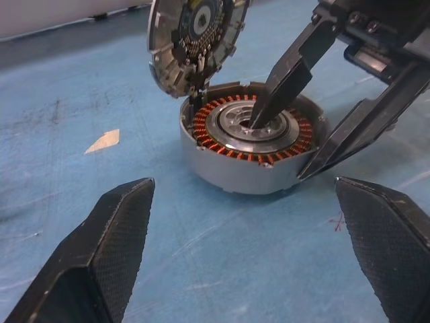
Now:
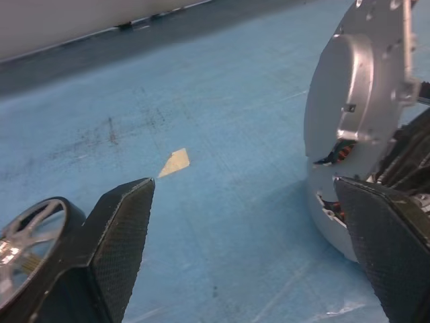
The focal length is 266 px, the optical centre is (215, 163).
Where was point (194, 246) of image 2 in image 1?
hidden
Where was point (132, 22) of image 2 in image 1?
[108, 13]
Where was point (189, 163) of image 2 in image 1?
[118, 141]
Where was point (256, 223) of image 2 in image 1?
[164, 199]
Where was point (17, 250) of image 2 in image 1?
out of view
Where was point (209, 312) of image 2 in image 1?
hidden
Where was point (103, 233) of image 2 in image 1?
on the gripper
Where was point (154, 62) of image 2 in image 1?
[117, 50]
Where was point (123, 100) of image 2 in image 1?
[76, 84]
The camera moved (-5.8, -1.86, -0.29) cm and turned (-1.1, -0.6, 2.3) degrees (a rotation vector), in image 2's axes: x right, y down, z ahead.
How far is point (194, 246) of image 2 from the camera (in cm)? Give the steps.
In image 1: hidden, so can't triangulate
Estimated depth: about 17.1 cm
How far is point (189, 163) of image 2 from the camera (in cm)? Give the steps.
In image 1: (118, 141)
Lens distortion: small
Corrected for the turn = (118, 141) rotated by (1.1, 0.6, -2.3) degrees = (120, 140)
Disparity in x = 120 - 189 = -69 px
Pixels from centre = 120 - 215 = -95 px
Depth = (focal length * move right - pixels from centre * move ahead) / disparity = (266 * (-5.8) - (-95) * (-0.29)) / (-69) = (-1542.8 - 27.55) / (-69) = -1570.35 / (-69) = 22.8 cm
